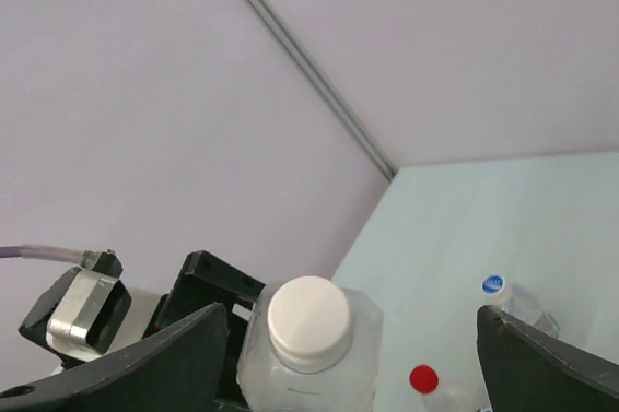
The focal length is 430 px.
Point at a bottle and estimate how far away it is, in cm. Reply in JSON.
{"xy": [308, 360], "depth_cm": 19.7}
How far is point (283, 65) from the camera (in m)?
0.942
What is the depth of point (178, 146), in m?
0.822
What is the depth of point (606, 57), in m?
0.620
